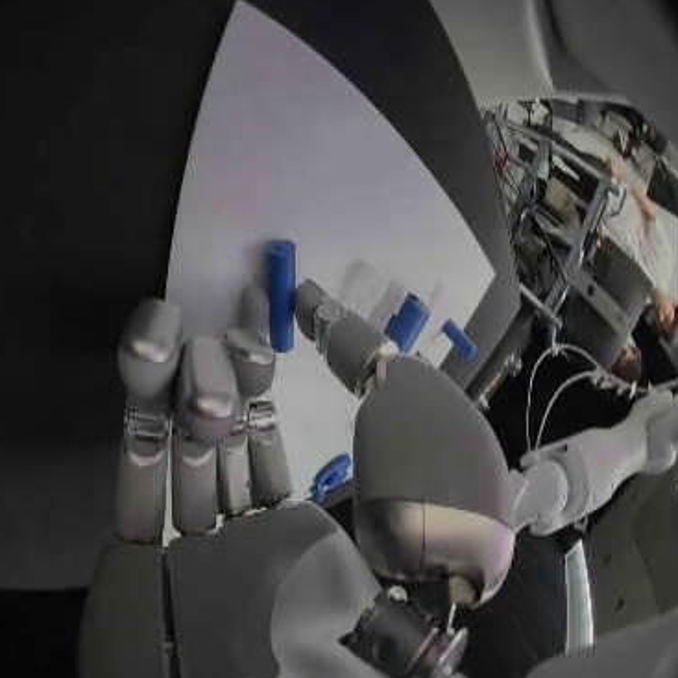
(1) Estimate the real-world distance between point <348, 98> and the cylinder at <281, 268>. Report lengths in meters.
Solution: Approx. 0.075 m.
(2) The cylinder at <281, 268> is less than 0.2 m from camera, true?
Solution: Yes.
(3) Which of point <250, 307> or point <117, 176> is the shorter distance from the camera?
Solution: Point <117, 176>.
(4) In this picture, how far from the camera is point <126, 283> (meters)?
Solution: Approx. 0.083 m.
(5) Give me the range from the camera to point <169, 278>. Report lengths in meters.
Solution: Approx. 0.091 m.
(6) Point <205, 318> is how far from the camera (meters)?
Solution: Approx. 0.114 m.
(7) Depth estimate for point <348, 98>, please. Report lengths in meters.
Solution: Approx. 0.099 m.
